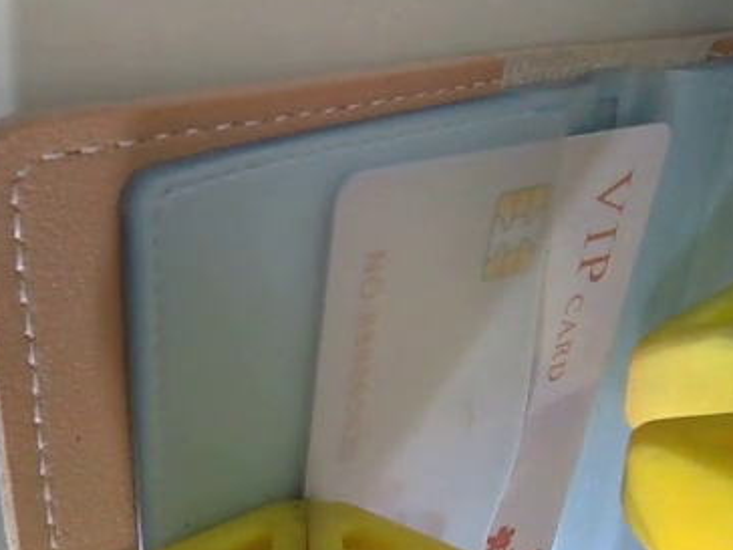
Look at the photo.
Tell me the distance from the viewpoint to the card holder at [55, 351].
6.6 centimeters.
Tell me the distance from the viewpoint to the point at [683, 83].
11.1 centimeters.
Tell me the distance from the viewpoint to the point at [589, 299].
11.6 centimeters.
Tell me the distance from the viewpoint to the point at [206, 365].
7.6 centimeters.
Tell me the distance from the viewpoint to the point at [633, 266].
12.1 centimeters.
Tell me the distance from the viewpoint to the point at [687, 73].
11.1 centimeters.
